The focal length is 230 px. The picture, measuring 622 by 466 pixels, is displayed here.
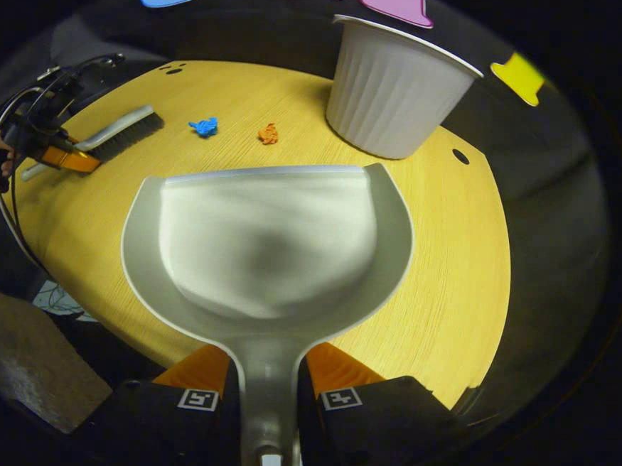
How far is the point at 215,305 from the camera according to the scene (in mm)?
146

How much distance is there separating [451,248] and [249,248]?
0.259 meters

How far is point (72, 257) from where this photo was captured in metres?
0.153

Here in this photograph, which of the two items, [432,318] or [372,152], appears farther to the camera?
[372,152]

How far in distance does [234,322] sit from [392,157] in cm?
31.5

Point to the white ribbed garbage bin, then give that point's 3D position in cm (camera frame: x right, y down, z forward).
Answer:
[393, 91], at (11.2, -19.2, 21.5)

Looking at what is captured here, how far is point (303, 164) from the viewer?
0.276 metres

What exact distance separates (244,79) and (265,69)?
3.80 inches

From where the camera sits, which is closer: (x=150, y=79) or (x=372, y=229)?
(x=372, y=229)

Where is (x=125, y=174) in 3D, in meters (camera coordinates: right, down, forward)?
(-0.242, -0.093, 0.219)

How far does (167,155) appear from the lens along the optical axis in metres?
0.246

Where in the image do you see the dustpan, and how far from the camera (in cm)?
[265,240], 17.3 cm

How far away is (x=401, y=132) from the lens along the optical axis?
264 millimetres

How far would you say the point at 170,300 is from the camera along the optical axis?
0.409ft

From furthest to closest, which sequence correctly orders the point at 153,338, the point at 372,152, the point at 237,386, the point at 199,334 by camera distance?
the point at 372,152 > the point at 153,338 > the point at 199,334 > the point at 237,386

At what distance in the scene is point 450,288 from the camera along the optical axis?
0.778ft

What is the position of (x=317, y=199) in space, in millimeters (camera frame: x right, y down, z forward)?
(6, -31, 182)

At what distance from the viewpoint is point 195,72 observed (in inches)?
15.62

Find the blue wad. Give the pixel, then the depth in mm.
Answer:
[203,125], 265 mm

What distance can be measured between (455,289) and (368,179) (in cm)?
19.5
